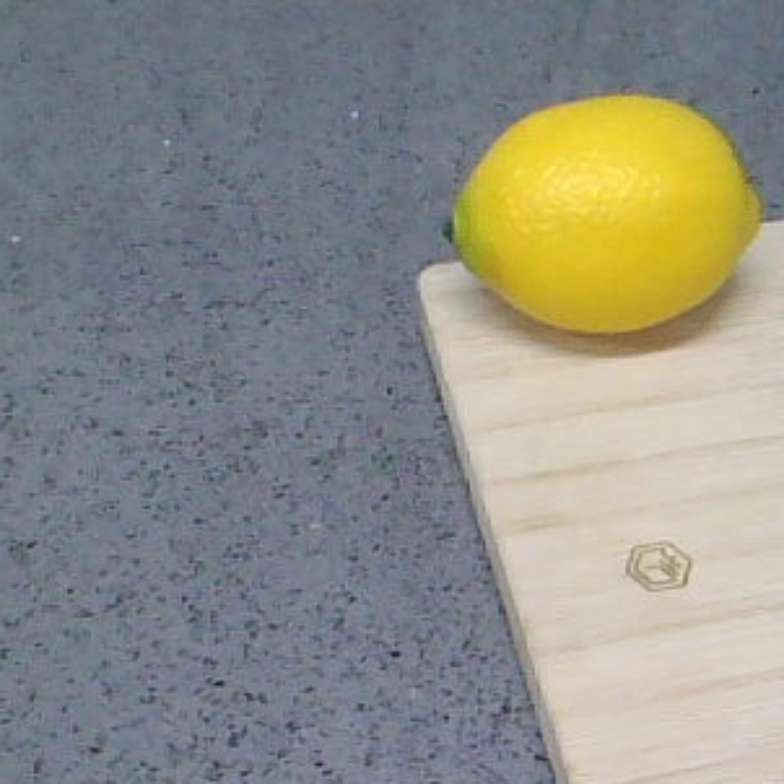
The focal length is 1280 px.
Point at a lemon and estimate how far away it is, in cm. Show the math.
Pixel: (606, 214)
Opposite edges: (504, 136), (718, 288)
Size in pixels = sqrt((718 - 504)^2 + (288 - 136)^2) = 262 px
Actual size: about 7.4 cm
Depth = focal length * actual size / size in pixels = 1280 * 7.4 / 262 = 36.2 cm
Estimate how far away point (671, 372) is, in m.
0.383
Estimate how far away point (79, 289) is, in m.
0.428
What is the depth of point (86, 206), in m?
0.457
